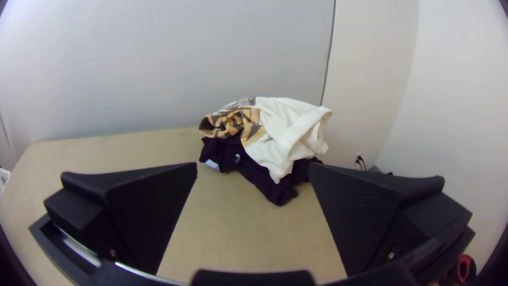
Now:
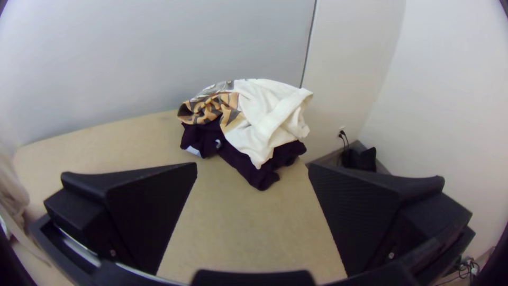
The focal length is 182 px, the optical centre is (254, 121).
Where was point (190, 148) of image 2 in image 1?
[209, 161]
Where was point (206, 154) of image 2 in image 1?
[224, 169]
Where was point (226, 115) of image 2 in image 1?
[248, 129]
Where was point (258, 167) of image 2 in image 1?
[277, 181]
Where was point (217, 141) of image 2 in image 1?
[237, 155]
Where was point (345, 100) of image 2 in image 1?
[363, 125]
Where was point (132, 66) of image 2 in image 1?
[156, 81]
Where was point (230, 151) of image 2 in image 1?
[249, 167]
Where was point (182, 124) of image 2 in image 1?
[203, 139]
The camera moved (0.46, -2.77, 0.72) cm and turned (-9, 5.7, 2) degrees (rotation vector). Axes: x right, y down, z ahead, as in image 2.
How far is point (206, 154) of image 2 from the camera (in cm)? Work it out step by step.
In image 1: (224, 169)
Lens distortion: small
Without the rotation = (224, 169) rotated by (9, -5.7, -2) degrees = (207, 141)
Shift in y = 141 - 154 = -13 px
Pixels from centre = 141 - 121 = 20 px
Depth = (focal length · move down - pixels from centre · move ahead) / shift = (182 · (-2.77) - 20 · 0.72) / (-13) = (-504.14 - 14.4) / (-13) = -518.54 / (-13) = 39.9 cm
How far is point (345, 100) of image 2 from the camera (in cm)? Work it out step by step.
In image 1: (363, 125)
Lens distortion: too large to triangulate
Depth by eye ≈ 109.0 cm
